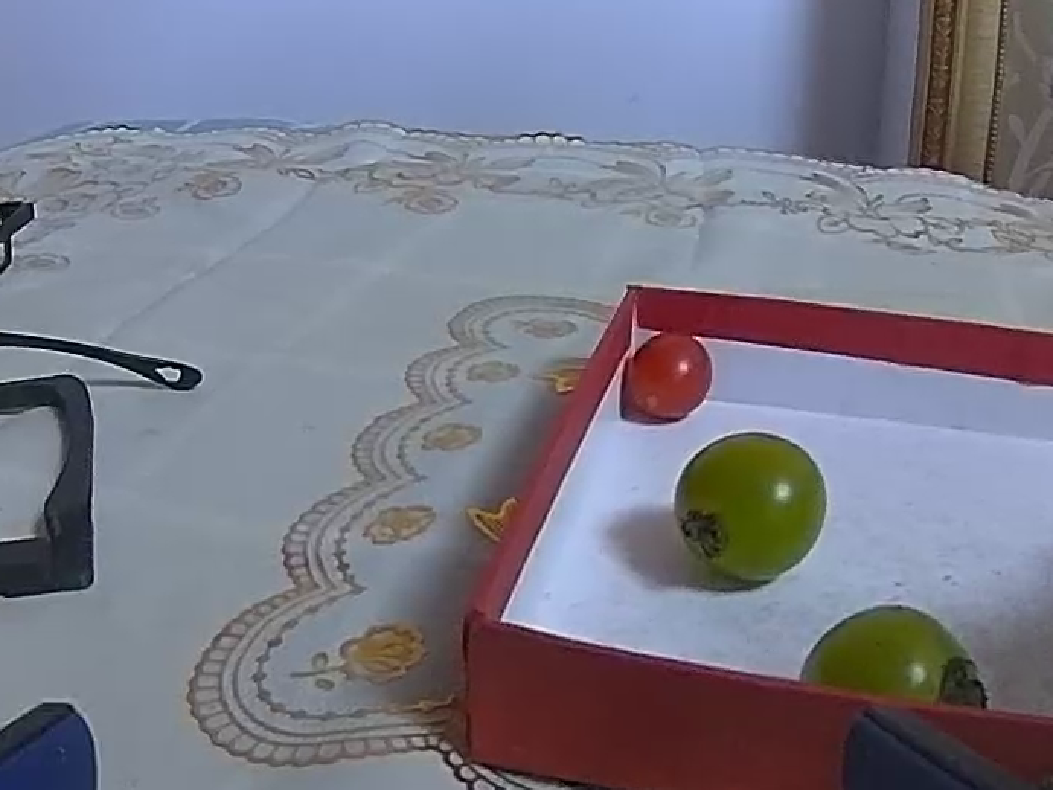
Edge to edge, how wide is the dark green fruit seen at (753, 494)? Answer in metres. About 0.035m across.
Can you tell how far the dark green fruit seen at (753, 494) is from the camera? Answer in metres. It's roughly 0.248m from the lens.
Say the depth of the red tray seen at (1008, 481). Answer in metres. About 0.304m from the camera.
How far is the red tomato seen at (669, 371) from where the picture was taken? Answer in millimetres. About 333mm from the camera.
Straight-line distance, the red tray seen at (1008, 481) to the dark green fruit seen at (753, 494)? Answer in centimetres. I'd say 10.8cm.
